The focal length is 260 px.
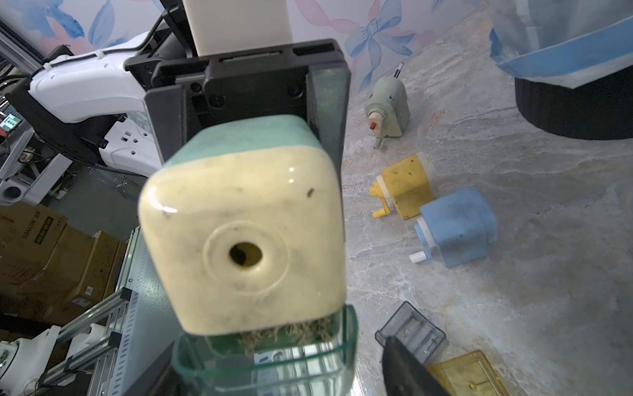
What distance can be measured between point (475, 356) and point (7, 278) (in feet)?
8.563

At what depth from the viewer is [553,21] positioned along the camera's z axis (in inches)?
10.90

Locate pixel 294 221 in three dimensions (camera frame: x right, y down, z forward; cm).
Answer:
(-0.6, 0.5, 6.2)

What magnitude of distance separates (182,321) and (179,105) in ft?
0.276

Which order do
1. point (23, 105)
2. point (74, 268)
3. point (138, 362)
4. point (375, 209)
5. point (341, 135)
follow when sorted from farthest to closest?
1. point (74, 268)
2. point (138, 362)
3. point (375, 209)
4. point (23, 105)
5. point (341, 135)

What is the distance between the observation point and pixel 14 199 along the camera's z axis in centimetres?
46.4

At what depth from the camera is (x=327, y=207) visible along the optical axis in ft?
0.207

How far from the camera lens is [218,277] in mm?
66

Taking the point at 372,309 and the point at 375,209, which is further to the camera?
the point at 375,209

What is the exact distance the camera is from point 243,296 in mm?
69

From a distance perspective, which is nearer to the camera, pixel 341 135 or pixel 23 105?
pixel 341 135

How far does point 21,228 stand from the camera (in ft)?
5.046

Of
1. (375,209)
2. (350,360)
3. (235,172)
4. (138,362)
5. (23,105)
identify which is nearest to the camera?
(235,172)

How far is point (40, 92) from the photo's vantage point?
0.258m

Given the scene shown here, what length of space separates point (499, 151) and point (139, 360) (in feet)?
2.464

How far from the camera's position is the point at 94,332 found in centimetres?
60.5

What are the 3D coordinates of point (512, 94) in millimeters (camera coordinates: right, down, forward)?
(310, -154, 453)

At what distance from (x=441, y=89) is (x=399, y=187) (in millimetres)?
273

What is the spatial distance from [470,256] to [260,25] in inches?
13.10

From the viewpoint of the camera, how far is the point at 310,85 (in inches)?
4.66

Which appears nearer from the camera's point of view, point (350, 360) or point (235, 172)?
point (235, 172)

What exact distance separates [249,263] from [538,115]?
46.6 cm

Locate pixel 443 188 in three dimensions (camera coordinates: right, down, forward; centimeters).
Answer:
(19.2, -1.4, 42.0)
